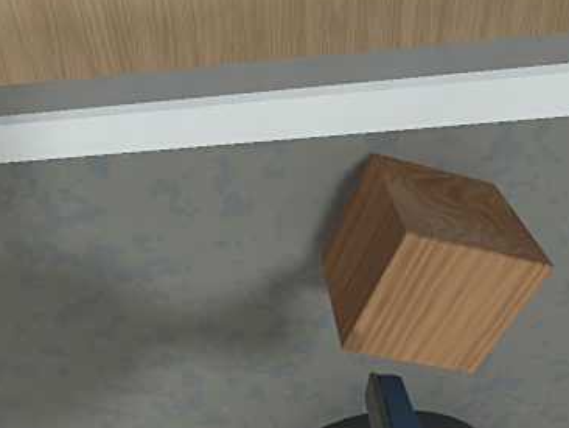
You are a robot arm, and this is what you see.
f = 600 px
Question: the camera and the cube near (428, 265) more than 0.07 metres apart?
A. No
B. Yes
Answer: B.

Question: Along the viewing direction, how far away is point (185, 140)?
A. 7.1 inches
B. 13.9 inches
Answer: A.

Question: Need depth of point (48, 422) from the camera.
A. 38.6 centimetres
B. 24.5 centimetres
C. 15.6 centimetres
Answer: B.

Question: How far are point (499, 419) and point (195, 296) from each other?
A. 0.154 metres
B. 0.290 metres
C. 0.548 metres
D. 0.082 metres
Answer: A.

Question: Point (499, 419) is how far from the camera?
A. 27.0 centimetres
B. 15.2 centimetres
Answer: A.

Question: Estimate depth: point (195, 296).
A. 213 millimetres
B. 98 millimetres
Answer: A.

